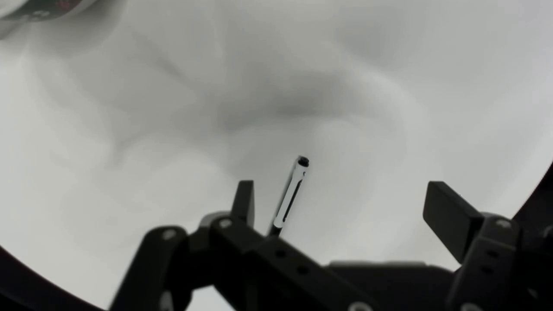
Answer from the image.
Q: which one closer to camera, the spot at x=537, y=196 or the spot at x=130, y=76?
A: The spot at x=130, y=76.
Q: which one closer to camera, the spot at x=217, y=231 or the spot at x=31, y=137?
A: The spot at x=217, y=231.
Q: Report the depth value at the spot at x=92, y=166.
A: Around 0.298 m.
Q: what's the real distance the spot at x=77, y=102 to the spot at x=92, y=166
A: Around 0.061 m.
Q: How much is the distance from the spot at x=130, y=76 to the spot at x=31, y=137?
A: Around 0.114 m.
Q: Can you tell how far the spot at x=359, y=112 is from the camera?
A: Around 0.272 m.
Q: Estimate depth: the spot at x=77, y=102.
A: Around 0.273 m.
